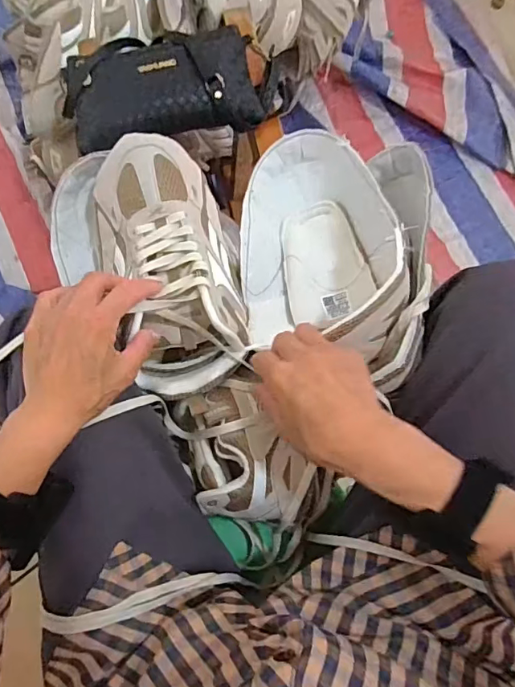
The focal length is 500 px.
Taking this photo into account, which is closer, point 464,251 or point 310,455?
point 310,455

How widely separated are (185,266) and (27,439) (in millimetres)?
200

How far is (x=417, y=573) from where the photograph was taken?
0.41 metres

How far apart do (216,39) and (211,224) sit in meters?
0.25

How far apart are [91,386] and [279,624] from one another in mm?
205

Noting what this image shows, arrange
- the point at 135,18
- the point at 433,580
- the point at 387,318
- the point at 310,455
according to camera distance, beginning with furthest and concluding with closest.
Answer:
1. the point at 135,18
2. the point at 387,318
3. the point at 433,580
4. the point at 310,455

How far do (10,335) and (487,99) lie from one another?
97.4 centimetres

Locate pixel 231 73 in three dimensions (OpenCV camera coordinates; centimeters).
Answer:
(-3.3, -30.2, 57.6)

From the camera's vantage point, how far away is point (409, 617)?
0.39m

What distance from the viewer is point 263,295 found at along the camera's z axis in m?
0.51

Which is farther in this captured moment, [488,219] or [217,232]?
[488,219]

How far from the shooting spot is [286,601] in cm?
37.3

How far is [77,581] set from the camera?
36.1 centimetres

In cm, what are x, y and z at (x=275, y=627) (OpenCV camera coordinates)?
(1.0, 18.7, 32.8)

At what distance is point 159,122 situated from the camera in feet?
1.86

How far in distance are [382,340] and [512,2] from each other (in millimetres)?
1042

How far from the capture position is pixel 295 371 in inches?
14.47

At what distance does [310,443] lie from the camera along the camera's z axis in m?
0.35

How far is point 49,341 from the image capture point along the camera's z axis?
1.174 ft

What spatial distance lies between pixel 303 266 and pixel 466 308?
0.16 metres

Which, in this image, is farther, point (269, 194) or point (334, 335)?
point (269, 194)

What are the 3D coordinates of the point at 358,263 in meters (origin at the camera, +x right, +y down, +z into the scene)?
(0.094, -0.076, 0.510)

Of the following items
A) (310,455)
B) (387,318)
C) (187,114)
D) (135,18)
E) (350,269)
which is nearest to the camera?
(310,455)
